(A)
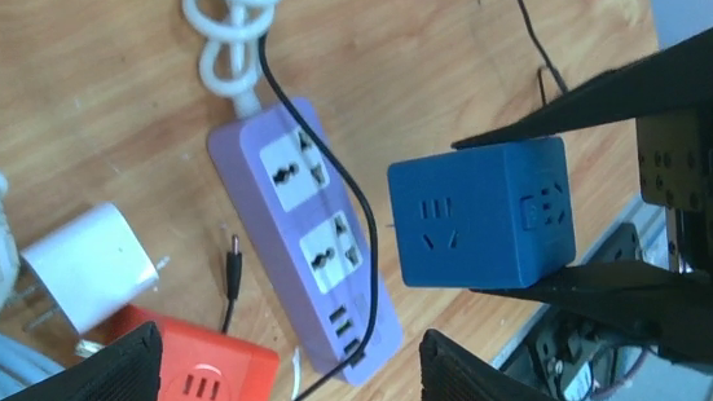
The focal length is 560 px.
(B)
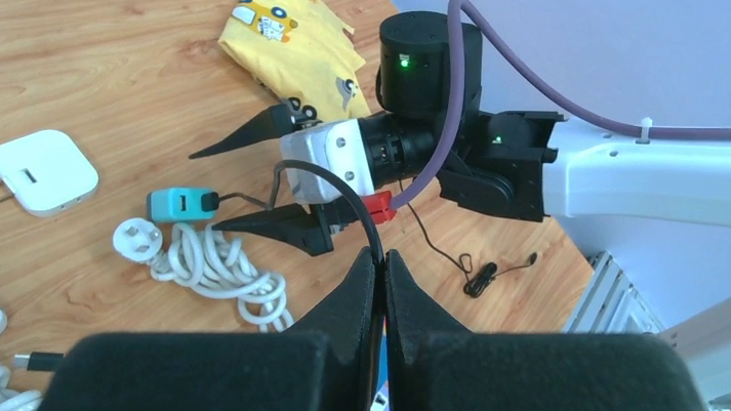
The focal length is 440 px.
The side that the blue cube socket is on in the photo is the left.
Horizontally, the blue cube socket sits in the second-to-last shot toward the right.
